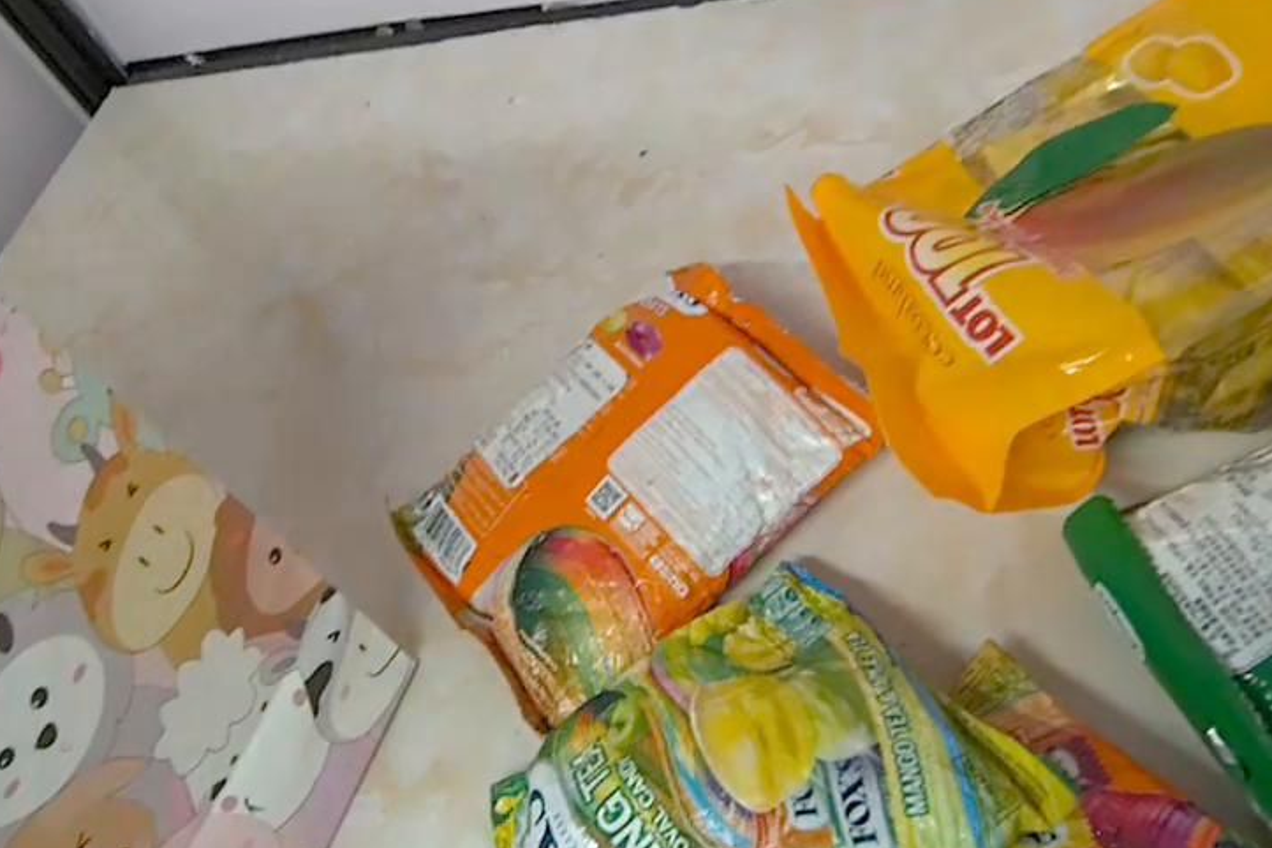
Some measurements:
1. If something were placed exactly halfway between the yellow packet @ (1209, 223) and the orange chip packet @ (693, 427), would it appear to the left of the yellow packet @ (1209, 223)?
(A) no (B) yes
B
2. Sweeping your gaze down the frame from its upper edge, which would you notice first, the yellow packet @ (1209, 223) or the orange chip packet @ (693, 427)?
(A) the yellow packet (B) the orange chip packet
A
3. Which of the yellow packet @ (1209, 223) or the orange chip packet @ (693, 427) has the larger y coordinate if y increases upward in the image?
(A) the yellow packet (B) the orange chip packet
A
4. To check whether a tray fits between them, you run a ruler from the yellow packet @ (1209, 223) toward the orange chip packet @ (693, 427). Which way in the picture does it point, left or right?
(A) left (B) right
A
